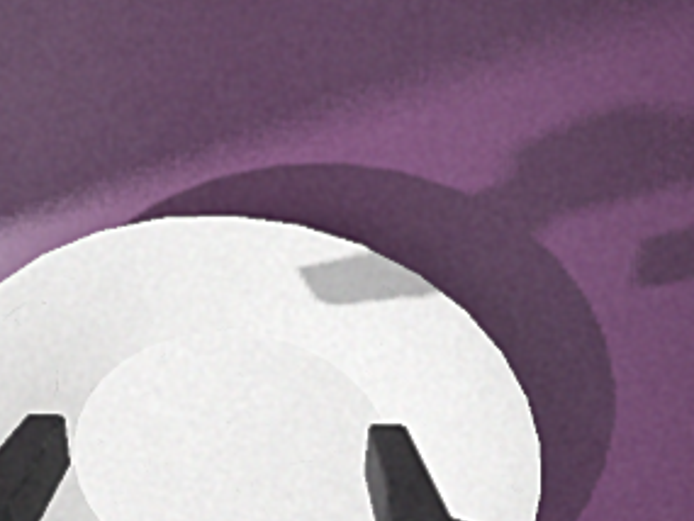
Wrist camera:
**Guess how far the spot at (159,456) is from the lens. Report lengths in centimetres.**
17.7

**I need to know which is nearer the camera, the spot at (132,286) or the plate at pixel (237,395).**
spot at (132,286)

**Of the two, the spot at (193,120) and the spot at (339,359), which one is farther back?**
spot at (339,359)

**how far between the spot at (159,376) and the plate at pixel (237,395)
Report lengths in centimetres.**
2.6

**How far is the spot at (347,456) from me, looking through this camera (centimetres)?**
18.4

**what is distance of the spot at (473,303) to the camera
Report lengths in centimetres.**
17.2

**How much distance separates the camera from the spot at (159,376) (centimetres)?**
16.6

